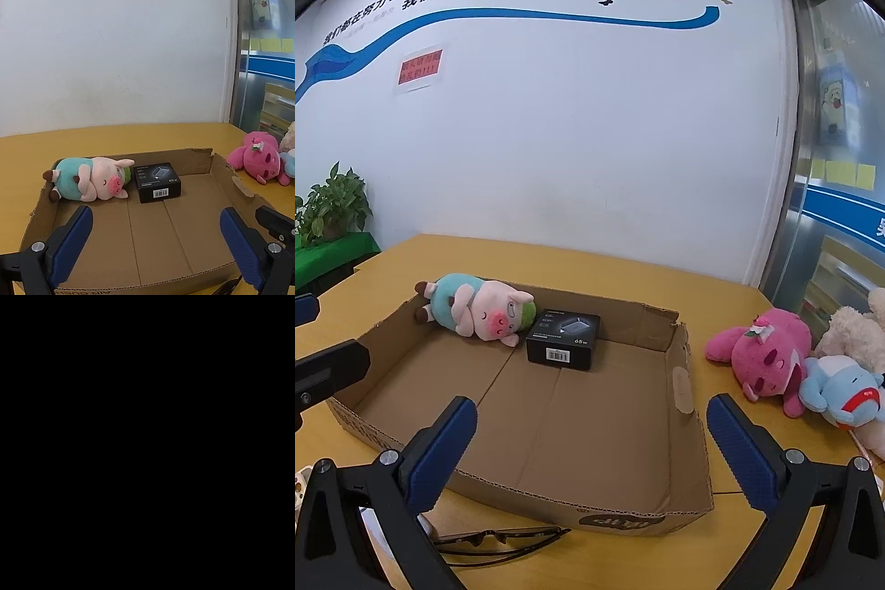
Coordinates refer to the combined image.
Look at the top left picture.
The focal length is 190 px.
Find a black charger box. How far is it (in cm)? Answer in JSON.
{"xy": [157, 182], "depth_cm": 41.5}
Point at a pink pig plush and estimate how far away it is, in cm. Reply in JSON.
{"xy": [89, 179], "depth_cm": 37.4}
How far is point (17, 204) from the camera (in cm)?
36.3
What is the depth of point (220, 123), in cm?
104.8
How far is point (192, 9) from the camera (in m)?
0.73
